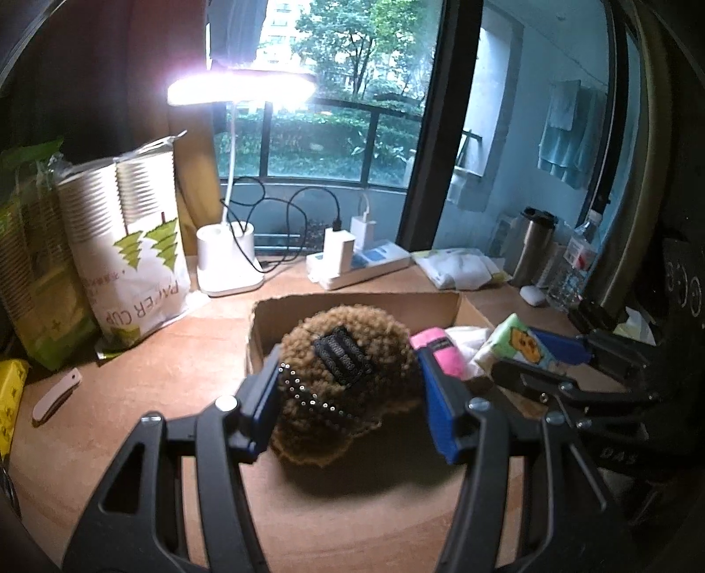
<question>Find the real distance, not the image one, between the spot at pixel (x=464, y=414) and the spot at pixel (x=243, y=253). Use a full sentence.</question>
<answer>The estimated distance from the spot at pixel (x=243, y=253) to the spot at pixel (x=464, y=414) is 14.0 inches.</answer>
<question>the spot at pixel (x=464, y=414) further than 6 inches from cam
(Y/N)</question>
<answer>N.</answer>
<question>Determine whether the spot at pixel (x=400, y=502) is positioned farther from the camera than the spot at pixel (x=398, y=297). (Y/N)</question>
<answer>N.</answer>
